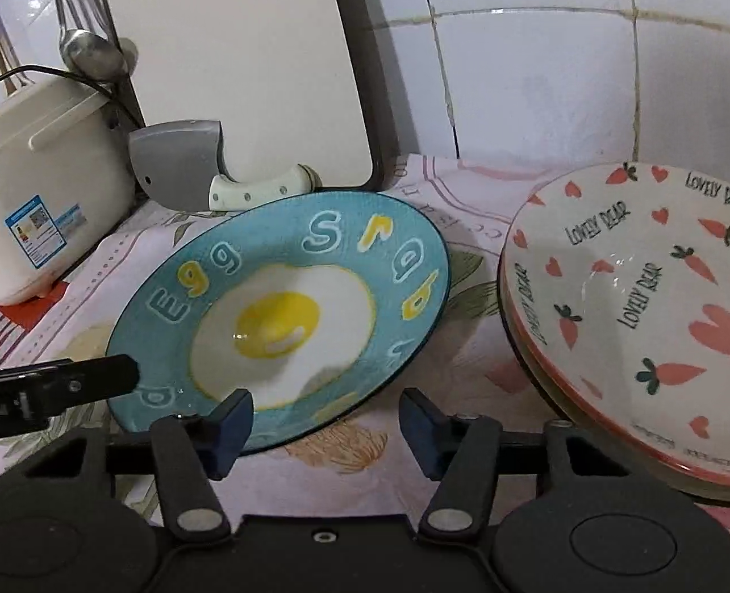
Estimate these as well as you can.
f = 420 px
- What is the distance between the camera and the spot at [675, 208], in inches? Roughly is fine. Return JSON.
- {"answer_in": 8}
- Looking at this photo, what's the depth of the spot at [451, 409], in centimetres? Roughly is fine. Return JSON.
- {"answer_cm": 18}
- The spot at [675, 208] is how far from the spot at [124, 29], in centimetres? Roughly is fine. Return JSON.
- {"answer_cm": 50}
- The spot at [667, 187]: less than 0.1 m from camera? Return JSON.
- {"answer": false}
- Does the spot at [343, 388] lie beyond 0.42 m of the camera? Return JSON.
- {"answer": false}
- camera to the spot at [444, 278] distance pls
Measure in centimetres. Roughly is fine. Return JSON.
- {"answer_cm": 19}
